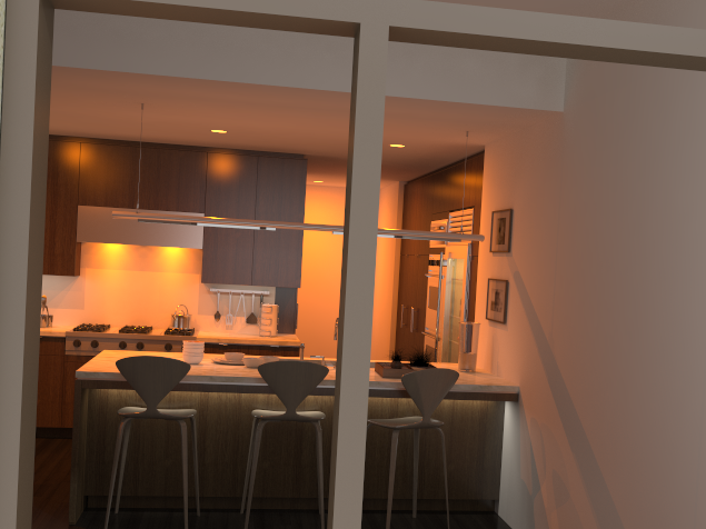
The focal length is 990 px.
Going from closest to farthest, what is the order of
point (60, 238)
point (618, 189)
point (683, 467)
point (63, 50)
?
1. point (683, 467)
2. point (618, 189)
3. point (63, 50)
4. point (60, 238)

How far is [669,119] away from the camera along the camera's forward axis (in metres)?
4.22

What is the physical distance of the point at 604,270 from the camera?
4.89 m

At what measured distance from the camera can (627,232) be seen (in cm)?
462

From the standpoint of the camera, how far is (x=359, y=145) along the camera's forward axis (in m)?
2.20

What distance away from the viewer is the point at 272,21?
225cm

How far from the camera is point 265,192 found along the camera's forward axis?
29.5 ft

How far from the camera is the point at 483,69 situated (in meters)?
5.63

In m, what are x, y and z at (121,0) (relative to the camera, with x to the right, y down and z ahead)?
(-0.49, -0.56, 2.16)

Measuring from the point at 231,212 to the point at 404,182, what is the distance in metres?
3.00

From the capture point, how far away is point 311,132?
24.5 feet

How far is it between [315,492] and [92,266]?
376 cm

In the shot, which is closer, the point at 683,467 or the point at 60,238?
the point at 683,467

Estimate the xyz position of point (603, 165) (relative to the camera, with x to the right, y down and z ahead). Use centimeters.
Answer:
(128, -51, 499)

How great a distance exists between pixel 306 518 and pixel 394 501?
642mm

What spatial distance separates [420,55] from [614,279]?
1753 millimetres

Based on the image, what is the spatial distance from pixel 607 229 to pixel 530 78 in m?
1.22

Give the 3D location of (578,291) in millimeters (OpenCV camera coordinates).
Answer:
(1217, 146, 5242)

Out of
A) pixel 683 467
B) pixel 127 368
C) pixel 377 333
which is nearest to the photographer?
pixel 683 467

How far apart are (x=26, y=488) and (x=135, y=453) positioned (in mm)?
4150

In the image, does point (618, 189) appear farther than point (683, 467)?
Yes

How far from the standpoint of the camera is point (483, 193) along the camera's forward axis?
7481 mm

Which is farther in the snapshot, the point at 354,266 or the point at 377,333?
the point at 377,333
